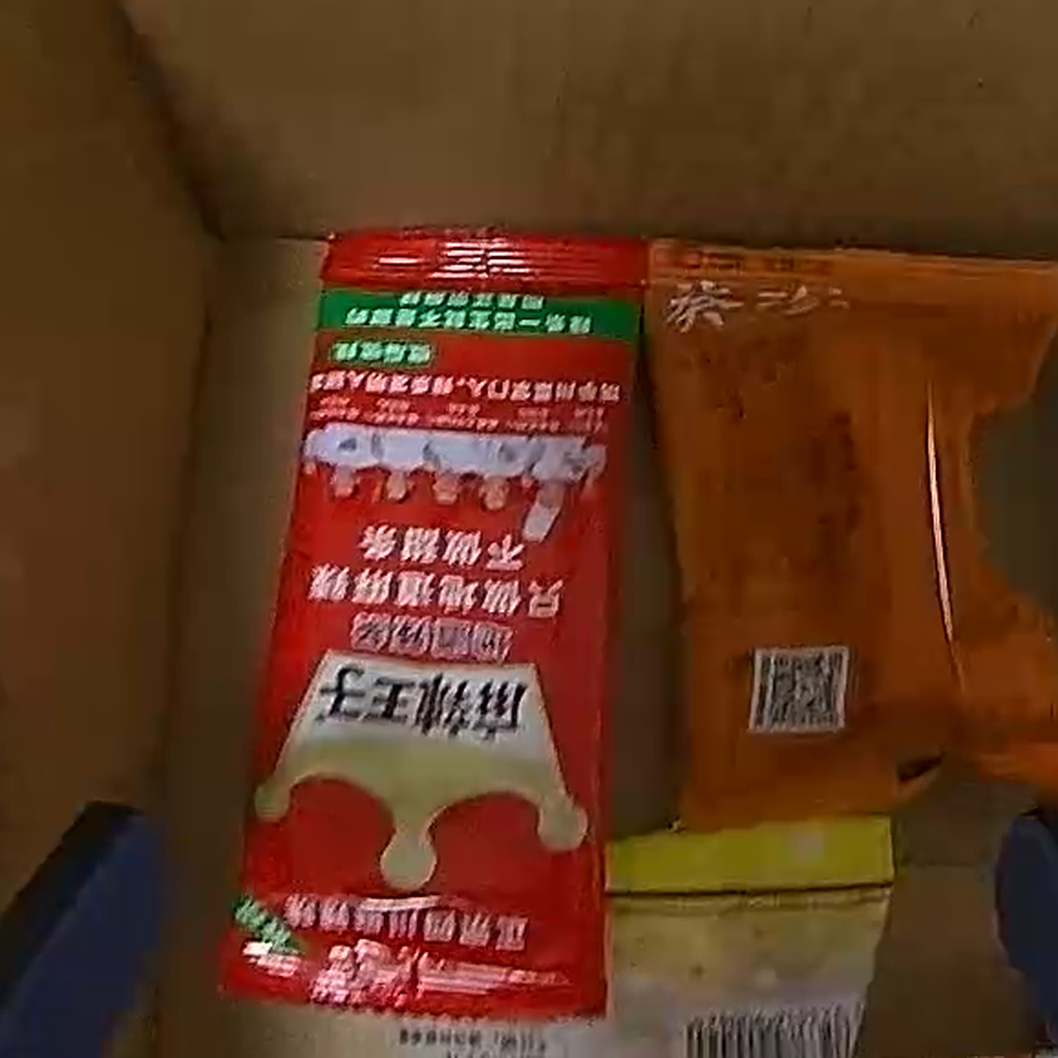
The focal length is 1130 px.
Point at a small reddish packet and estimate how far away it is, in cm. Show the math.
Location: (432, 728)
Endpoints: (277, 615), (611, 632)
Apparent size = √((611 − 277)² + (632 − 615)²) = 334 px
Physical size ≈ 5.3 cm
Distance from the camera = focal length × physical size / apparent size = 1130 × 5.3 / 334 = 17.9 cm
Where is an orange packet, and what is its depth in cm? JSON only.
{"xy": [857, 645], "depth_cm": 17.6}
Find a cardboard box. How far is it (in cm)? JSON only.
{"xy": [187, 61], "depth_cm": 14.7}
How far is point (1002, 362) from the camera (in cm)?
18.9
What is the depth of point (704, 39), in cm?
14.4
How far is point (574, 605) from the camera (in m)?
0.176
